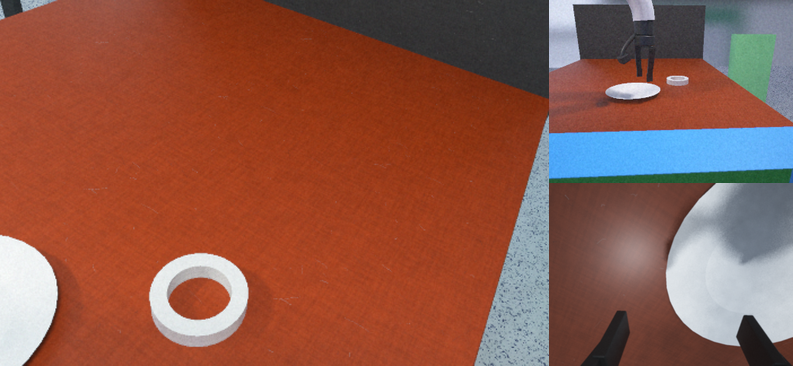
Question: How far does the camera sit from the spot at pixel 634,275? [cm] Format: JSON
Answer: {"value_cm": 17.9}

Question: Tell me how far into the scene the plate at 735,262 sits, measured from the camera. [cm] Format: JSON
Answer: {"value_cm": 16.4}

Question: What's the distance between the spot at pixel 725,188 and the plate at 735,262? [cm] Format: JSON
Answer: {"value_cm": 8.2}

Question: Along the viewing direction, how far away is the spot at pixel 724,206? [cm] Format: JSON
Answer: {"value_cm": 13.0}

Question: How much farther off is the spot at pixel 702,359 than the spot at pixel 634,306? [cm] Format: JSON
Answer: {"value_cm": 5.2}

